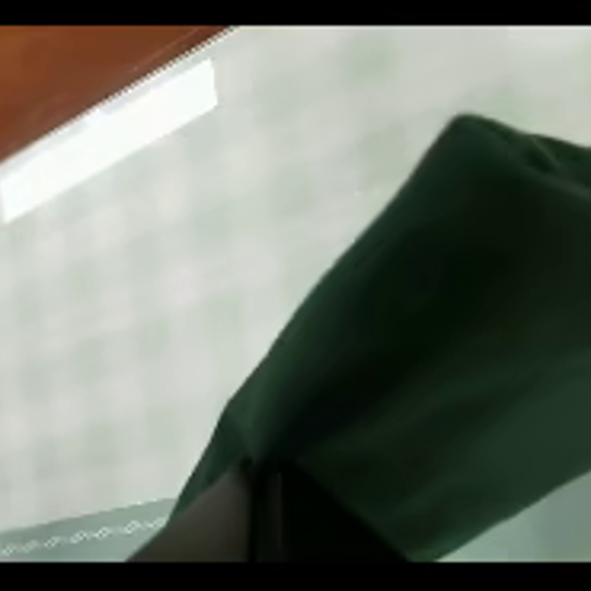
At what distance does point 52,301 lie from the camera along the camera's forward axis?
2.322 feet

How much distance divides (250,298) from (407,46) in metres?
0.22

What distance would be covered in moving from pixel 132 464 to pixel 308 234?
0.854 feet

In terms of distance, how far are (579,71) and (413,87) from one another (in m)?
0.11

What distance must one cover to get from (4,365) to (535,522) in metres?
0.53

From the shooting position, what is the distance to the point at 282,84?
1.959 feet

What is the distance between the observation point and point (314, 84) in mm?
582

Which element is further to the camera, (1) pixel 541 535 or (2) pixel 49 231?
(2) pixel 49 231

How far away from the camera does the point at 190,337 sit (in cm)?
62.3

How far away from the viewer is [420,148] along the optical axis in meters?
0.53

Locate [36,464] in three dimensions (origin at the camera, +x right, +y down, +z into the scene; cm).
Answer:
(-25.4, 16.6, 69.9)

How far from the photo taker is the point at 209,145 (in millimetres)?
629

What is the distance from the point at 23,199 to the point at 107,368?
0.21 metres

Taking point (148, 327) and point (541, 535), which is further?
point (148, 327)

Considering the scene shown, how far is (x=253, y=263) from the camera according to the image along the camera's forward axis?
59.8 cm

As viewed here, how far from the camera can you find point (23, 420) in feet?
2.33

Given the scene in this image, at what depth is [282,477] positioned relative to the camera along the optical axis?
173mm

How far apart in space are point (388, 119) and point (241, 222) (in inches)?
5.64

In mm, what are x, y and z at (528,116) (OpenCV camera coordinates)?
(153, -118, 500)

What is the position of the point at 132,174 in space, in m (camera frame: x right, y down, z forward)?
(-0.149, -0.111, 0.671)
